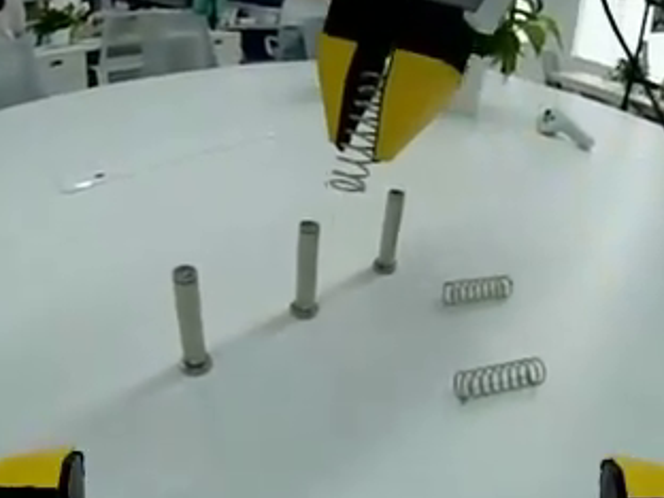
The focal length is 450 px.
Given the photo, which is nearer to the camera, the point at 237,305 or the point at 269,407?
the point at 269,407

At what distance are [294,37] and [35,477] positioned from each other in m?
1.69

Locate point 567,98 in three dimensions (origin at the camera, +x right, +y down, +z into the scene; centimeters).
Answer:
(87.2, -56.5, 144.4)

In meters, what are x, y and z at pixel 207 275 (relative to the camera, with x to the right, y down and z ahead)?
(-0.085, 0.018, 0.296)

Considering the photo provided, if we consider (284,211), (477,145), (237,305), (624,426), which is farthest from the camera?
(477,145)

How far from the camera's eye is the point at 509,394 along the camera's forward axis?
0.22 meters

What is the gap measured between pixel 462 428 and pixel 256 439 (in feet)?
0.32

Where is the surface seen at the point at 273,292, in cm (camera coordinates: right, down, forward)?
(-3.8, 2.8, 28.5)

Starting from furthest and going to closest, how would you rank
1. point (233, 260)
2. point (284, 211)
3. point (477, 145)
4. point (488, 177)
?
point (477, 145)
point (488, 177)
point (284, 211)
point (233, 260)

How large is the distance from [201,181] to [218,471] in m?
0.32

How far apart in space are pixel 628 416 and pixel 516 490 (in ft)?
0.31

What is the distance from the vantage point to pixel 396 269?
0.32 metres

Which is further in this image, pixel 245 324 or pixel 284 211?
pixel 284 211

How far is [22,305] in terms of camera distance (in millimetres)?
245

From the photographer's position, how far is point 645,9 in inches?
85.14

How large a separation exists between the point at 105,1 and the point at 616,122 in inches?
205.02

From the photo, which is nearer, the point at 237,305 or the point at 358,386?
the point at 358,386

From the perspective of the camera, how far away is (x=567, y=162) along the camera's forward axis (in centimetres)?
63.4

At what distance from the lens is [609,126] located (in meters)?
1.08

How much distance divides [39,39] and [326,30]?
158.08 inches

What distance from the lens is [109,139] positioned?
0.56 metres

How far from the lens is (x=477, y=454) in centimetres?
18.4

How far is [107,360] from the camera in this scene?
21.7 cm
